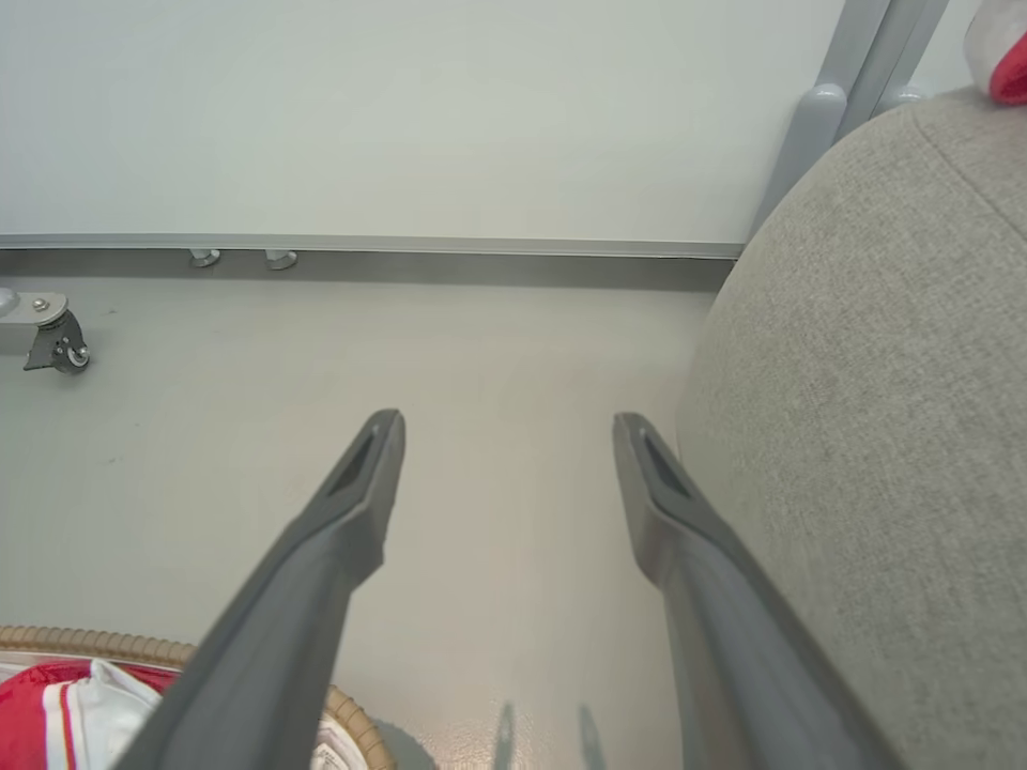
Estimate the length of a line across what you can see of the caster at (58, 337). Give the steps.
True size ~ 5.9 cm
Endpoints: (56, 369), (60, 315)
Size in the image = sqrt((60 - 56)**2 + (369 - 315)**2) = 54 px
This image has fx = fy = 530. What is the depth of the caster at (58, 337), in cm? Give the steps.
Depth = focal length * true size / size in the image = 530 * 5.9 / 54 = 57.9 cm
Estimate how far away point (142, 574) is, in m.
0.441
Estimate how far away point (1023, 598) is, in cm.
12.1
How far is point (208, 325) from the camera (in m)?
0.647
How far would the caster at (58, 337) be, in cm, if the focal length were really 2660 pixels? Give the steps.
Depth = focal length * true size / size in the image = 2660 * 5.9 / 54 = 290.6 cm
